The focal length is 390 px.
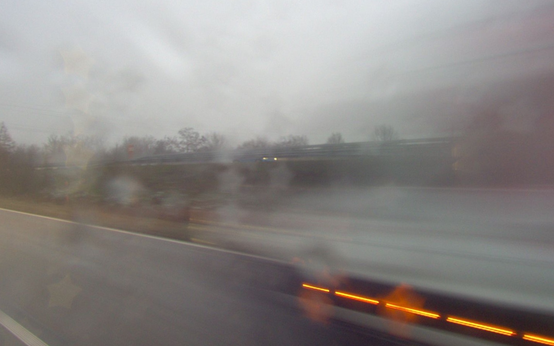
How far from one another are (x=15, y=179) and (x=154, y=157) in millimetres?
20547

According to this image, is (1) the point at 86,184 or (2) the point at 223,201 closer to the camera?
(2) the point at 223,201

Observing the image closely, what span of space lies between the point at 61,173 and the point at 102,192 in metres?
18.4

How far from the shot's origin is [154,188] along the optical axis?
27.6m

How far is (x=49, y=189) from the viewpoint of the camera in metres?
39.4

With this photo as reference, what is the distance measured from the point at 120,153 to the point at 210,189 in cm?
1620

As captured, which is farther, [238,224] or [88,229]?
[238,224]

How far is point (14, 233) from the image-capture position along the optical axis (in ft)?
31.3

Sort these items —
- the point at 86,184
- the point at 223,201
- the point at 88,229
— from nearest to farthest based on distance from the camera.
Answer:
the point at 88,229 < the point at 223,201 < the point at 86,184

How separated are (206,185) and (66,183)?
2214cm

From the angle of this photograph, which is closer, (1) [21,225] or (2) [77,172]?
(1) [21,225]

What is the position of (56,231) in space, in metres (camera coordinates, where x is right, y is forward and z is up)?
(-5.94, 10.07, -1.51)

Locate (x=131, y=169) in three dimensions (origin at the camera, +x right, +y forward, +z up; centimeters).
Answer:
(-1264, 3270, 33)

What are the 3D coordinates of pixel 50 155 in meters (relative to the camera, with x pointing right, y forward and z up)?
(-25.34, 41.68, 1.85)

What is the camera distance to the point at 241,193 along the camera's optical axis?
2180 centimetres

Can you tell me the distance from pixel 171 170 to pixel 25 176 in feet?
78.1

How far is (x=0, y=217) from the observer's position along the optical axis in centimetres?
1345

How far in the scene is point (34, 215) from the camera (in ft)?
45.8

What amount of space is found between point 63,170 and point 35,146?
26.5 feet

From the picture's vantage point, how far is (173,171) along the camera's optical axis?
28.2 m

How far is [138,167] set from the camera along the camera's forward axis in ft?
106

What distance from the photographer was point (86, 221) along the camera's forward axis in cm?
1206

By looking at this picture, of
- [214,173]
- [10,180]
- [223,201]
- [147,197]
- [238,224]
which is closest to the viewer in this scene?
[238,224]
